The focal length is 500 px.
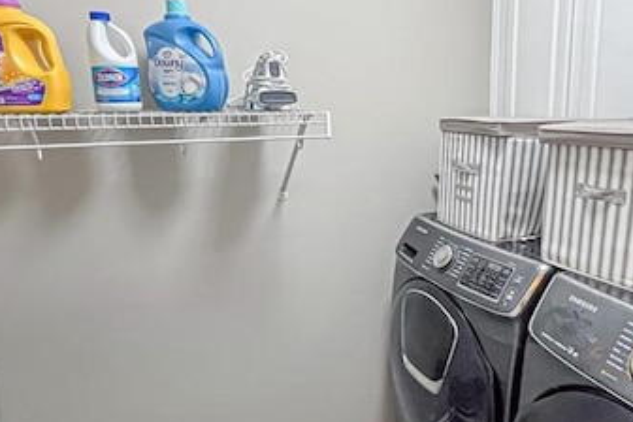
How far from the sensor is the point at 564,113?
1378 millimetres

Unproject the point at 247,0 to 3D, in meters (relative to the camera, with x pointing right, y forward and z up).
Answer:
(-0.17, 1.41, 0.57)

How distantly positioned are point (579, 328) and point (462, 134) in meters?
0.63

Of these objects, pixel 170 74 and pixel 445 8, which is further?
pixel 445 8

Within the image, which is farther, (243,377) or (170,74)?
(243,377)

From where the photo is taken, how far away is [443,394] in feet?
4.17

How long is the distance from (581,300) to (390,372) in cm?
94

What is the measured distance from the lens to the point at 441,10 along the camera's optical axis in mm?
1594

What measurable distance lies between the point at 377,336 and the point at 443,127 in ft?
2.60

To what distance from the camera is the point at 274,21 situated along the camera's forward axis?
56.9 inches

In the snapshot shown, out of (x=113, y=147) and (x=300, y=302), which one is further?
(x=300, y=302)

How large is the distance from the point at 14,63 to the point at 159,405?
0.98m

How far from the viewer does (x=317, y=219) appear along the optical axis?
1.60 m

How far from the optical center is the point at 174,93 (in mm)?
1196

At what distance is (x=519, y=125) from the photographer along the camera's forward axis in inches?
45.7

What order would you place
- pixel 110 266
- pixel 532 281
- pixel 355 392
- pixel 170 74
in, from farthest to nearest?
pixel 355 392, pixel 110 266, pixel 170 74, pixel 532 281

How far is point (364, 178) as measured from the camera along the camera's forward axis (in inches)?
63.9

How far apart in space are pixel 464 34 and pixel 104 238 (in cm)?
126

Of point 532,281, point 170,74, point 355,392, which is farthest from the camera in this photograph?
point 355,392

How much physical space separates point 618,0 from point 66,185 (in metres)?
1.48

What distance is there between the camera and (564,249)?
1.00 m

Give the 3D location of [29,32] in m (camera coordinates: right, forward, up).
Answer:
(-0.55, 1.13, 0.36)

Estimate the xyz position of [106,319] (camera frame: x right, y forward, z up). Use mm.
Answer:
(-538, 1459, -291)
